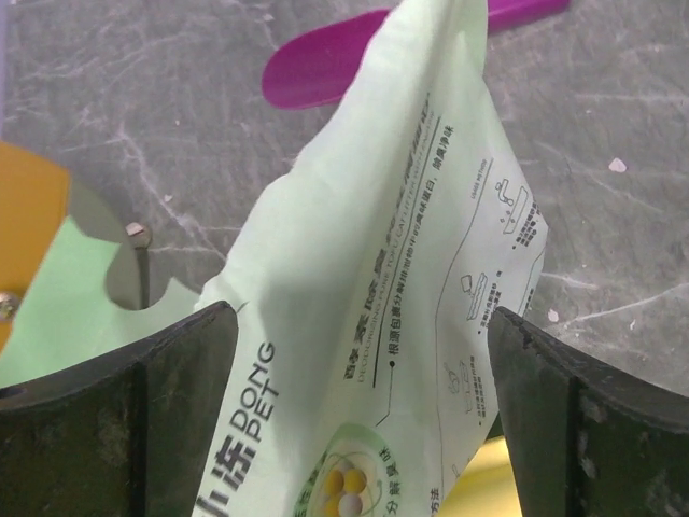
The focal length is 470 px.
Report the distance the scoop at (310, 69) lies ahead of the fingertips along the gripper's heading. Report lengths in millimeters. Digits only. 253
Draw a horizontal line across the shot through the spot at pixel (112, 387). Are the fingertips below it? no
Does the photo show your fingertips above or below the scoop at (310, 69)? below
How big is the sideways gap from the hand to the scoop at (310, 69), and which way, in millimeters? left: 50
